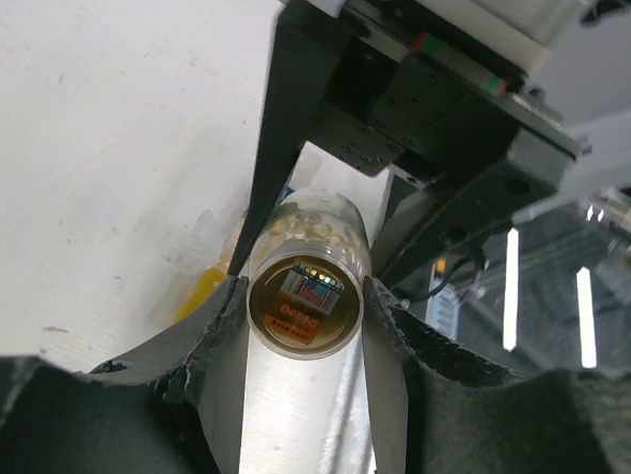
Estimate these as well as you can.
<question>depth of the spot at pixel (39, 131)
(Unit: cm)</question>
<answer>35.2 cm</answer>
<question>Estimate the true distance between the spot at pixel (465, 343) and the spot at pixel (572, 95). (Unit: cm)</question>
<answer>40.4 cm</answer>
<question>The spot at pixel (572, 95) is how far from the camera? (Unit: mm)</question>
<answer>610 mm</answer>
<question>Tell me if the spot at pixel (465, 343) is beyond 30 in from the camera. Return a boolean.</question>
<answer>False</answer>
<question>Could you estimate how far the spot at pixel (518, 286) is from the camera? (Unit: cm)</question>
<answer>56.0 cm</answer>
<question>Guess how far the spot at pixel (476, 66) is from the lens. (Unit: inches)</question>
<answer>5.0 in</answer>
